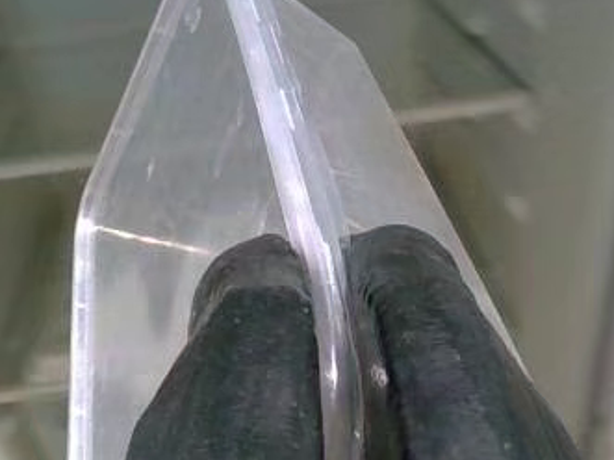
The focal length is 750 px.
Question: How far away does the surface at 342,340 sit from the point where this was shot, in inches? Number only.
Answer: 3.1

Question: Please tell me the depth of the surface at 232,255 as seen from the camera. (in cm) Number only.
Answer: 8.1

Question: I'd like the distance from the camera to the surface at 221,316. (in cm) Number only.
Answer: 7.0

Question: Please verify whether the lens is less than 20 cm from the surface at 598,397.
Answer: No.

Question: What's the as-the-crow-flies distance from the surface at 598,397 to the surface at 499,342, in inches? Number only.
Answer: 15.3

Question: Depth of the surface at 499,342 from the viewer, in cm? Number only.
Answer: 7.0

